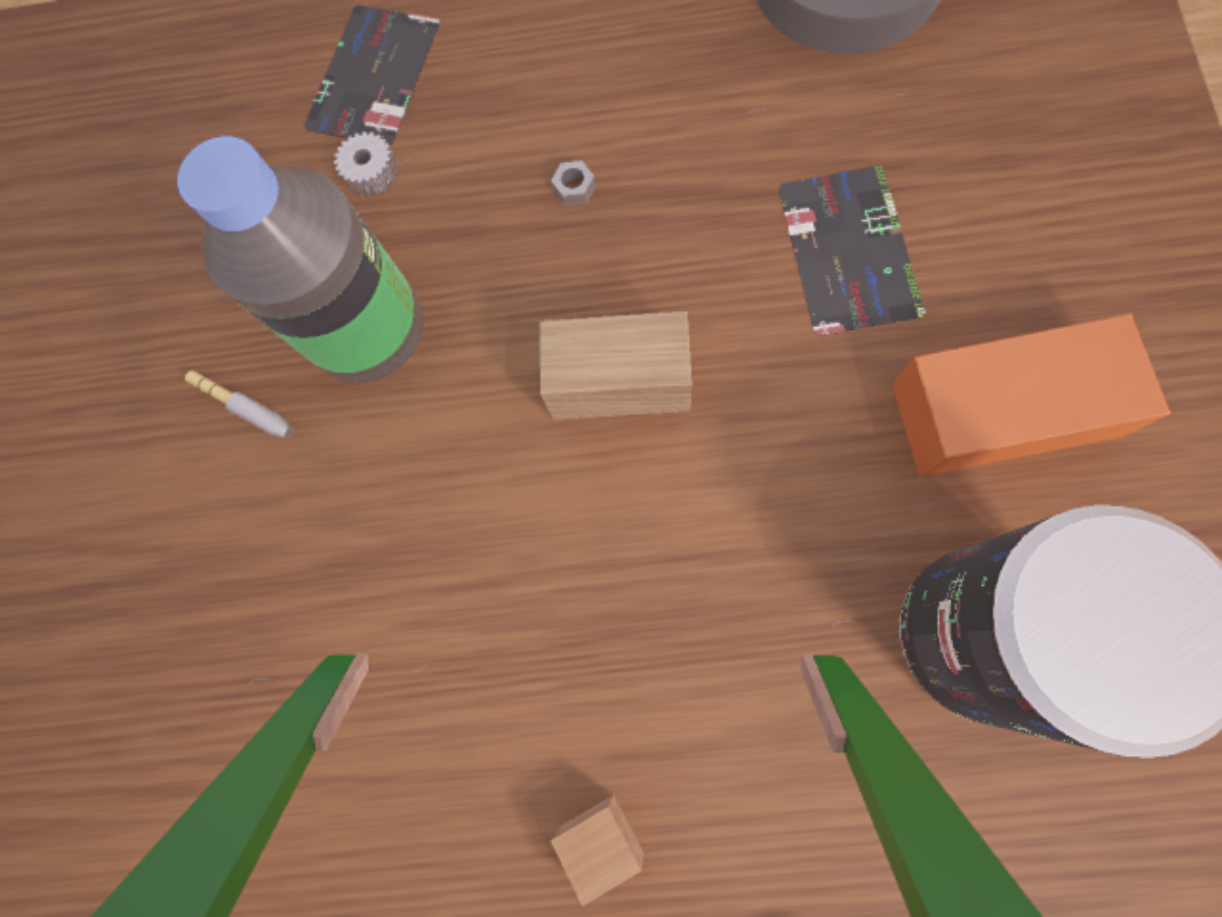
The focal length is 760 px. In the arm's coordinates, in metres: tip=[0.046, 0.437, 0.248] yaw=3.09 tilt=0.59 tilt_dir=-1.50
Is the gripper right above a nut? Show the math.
Nut: pixel (569, 174)
Where the gripper would land: (631, 656)
Offset right in the image: about -0.033 m
Offset up in the image: about 0.245 m
Image right, in the arm's axes = (cos(yaw), sin(yaw)) = (cos(3.09), sin(3.09)) = (-0.999, 0.052)
Image up, in the arm's axes = (-sin(yaw), cos(yaw)) = (-0.052, -0.999)
Move = offset right * image right + offset up * image up = -0.033 * (-0.999, 0.052) + 0.245 * (-0.052, -0.999) = (0.020, -0.246) m
Goal = tip + move = (0.046, 0.437) + (0.020, -0.246) = (0.066, 0.191) m
Length of the move = sqrt(0.020^2 + (-0.246)^2) = 0.247 m
Lined up (within 0.02 m)? 0.247 >= 0.02, so no
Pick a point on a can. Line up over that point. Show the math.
Can: pixel (1075, 633)
Where the gripper would land: (631, 656)
Offset right in the image: about 0.138 m
Offset up in the image: about 0.008 m
Image right, in the arm's axes = (cos(yaw), sin(yaw)) = (cos(3.09), sin(3.09)) = (-0.999, 0.052)
Image up, in the arm's axes = (-sin(yaw), cos(yaw)) = (-0.052, -0.999)
Move = offset right * image right + offset up * image up = 0.138 * (-0.999, 0.052) + 0.008 * (-0.052, -0.999) = (-0.138, -0.001) m
Goal = tip + move = (0.046, 0.437) + (-0.138, -0.001) = (-0.092, 0.436) m
Length of the move = sqrt((-0.138)^2 + (-0.001)^2) = 0.138 m
Lined up before moving (within 0.02 m)? 0.138 >= 0.02, so no
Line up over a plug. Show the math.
Plug: pixel (245, 407)
Where the gripper would land: (631, 656)
Offset right in the image: about -0.190 m
Offset up in the image: about 0.117 m
Image right, in the arm's axes = (cos(yaw), sin(yaw)) = (cos(3.09), sin(3.09)) = (-0.999, 0.052)
Image up, in the arm's axes = (-sin(yaw), cos(yaw)) = (-0.052, -0.999)
Move = offset right * image right + offset up * image up = -0.190 * (-0.999, 0.052) + 0.117 * (-0.052, -0.999) = (0.184, -0.127) m
Goal = tip + move = (0.046, 0.437) + (0.184, -0.127) = (0.230, 0.310) m
Length of the move = sqrt(0.184^2 + (-0.127)^2) = 0.224 m
Lined up before moving (within 0.02 m)? 0.224 >= 0.02, so no
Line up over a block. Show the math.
Block: pixel (615, 365)
Where the gripper would land: (631, 656)
Offset right in the image: about -0.004 m
Offset up in the image: about 0.124 m
Image right, in the arm's axes = (cos(yaw), sin(yaw)) = (cos(3.09), sin(3.09)) = (-0.999, 0.052)
Image up, in the arm's axes = (-sin(yaw), cos(yaw)) = (-0.052, -0.999)
Move = offset right * image right + offset up * image up = -0.004 * (-0.999, 0.052) + 0.124 * (-0.052, -0.999) = (-0.002, -0.124) m
Goal = tip + move = (0.046, 0.437) + (-0.002, -0.124) = (0.044, 0.313) m
Length of the move = sqrt((-0.002)^2 + (-0.124)^2) = 0.124 m
Lined up before moving (within 0.02 m)? 0.124 >= 0.02, so no
